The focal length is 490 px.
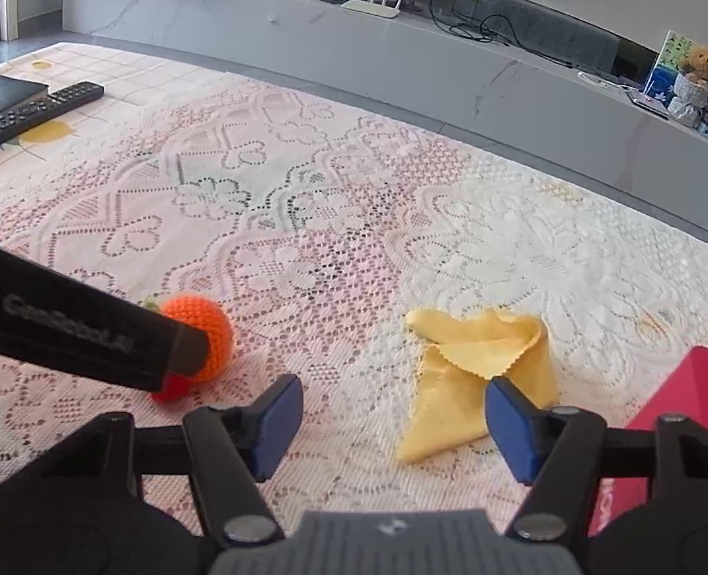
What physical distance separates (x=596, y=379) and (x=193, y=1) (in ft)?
6.486

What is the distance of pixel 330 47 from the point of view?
1.595m

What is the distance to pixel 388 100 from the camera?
1.637 m

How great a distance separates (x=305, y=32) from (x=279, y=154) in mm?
1414

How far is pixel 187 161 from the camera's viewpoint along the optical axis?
0.392 meters

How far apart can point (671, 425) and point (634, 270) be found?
360mm

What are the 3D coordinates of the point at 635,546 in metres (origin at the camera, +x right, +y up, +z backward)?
(0.034, -0.033, -0.048)

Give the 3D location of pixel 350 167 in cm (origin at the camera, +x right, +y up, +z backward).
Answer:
(-0.4, 10.3, -41.7)

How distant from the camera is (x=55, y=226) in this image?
30.3cm

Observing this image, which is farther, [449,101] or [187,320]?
[449,101]

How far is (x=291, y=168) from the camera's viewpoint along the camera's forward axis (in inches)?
15.88

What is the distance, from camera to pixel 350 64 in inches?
63.21

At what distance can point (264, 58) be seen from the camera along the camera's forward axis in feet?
5.572

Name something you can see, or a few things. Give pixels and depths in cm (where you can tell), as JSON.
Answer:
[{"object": "remote", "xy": [18, 123], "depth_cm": 38.6}, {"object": "yellow cloth", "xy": [471, 365], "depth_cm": 24.9}, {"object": "ball", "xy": [206, 323]}]

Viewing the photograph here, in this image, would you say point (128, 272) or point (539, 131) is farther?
point (539, 131)

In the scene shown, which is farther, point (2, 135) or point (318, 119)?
point (318, 119)

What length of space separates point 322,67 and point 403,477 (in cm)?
167.8

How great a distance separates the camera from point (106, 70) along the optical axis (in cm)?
53.6
